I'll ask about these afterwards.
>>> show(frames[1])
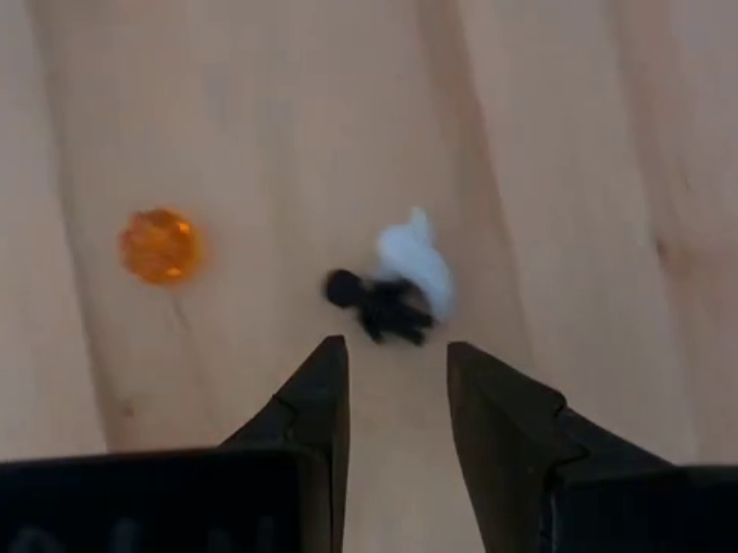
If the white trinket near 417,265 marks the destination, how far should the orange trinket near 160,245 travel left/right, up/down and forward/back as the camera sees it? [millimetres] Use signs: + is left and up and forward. [-79, -6, 3]
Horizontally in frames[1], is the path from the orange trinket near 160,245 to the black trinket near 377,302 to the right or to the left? right
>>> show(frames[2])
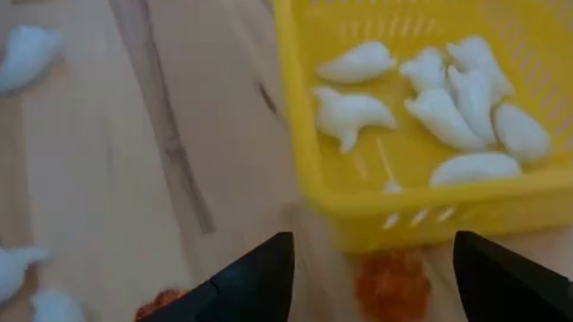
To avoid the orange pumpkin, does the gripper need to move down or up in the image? up
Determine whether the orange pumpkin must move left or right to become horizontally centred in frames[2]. left
